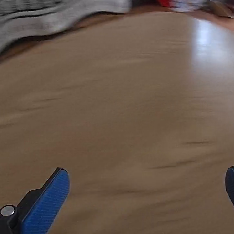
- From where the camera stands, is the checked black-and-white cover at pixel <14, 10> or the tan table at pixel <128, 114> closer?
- The tan table
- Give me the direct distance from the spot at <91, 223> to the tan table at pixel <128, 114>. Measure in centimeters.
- 13.8 cm
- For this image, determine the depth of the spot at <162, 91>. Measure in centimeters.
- 27.2 cm
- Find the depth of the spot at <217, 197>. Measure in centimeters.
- 16.1 cm
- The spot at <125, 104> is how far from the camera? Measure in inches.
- 10.2 in
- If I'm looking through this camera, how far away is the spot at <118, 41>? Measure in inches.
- 15.3 in
